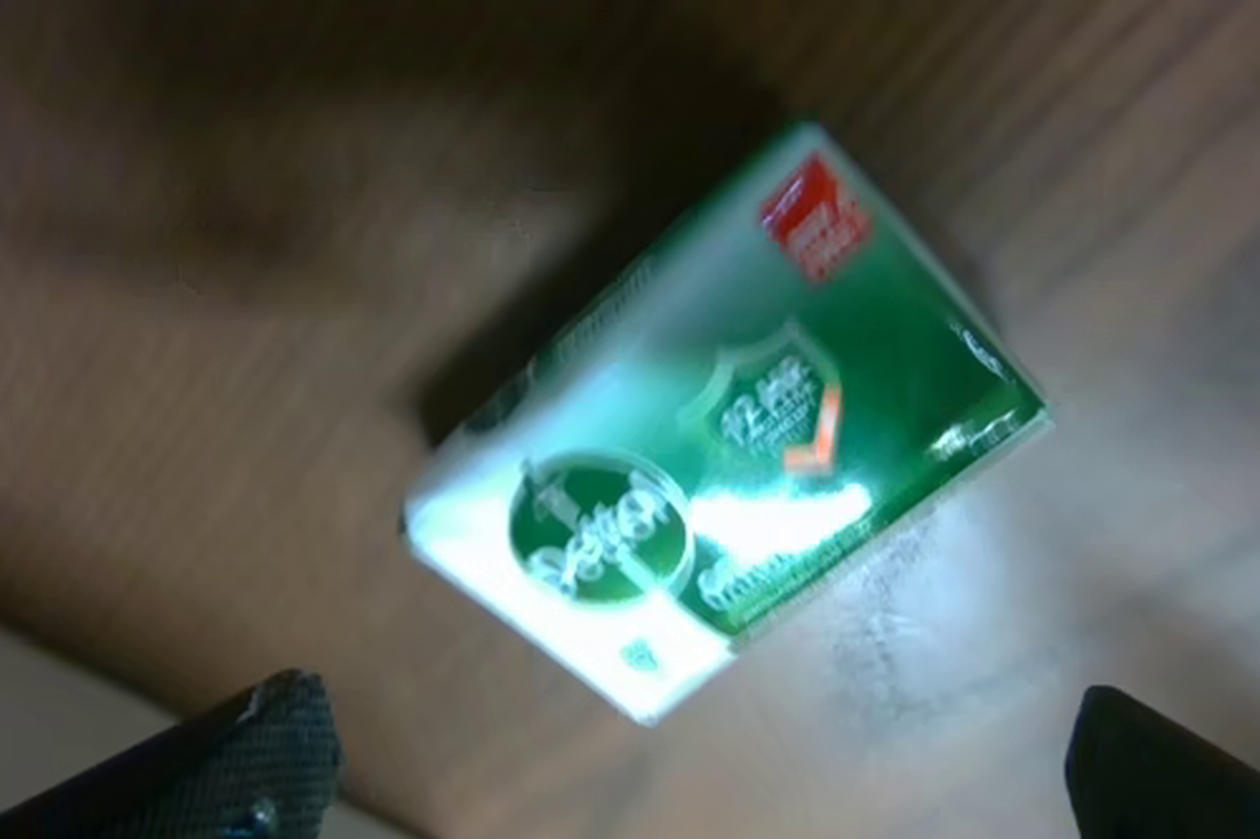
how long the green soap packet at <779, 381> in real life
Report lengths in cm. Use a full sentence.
The overall length of the green soap packet at <779, 381> works out to 8.4 cm.
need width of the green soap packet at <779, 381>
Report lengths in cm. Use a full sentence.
In reality, the green soap packet at <779, 381> is 5.2 cm wide.
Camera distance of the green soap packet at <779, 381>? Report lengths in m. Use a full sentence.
Relative to the camera, the green soap packet at <779, 381> sits at a depth of 0.110 m.
